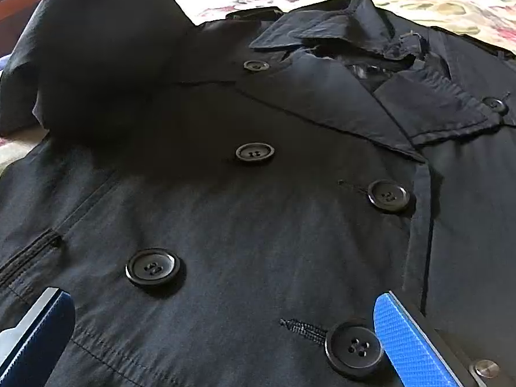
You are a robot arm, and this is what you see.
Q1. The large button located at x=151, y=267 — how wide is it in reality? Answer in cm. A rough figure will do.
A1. about 3 cm

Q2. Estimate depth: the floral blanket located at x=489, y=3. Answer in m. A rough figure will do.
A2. about 0.56 m

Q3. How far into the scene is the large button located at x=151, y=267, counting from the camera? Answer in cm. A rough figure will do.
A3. about 17 cm

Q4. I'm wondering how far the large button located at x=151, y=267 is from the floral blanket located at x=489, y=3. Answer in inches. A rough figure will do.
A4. about 33 in

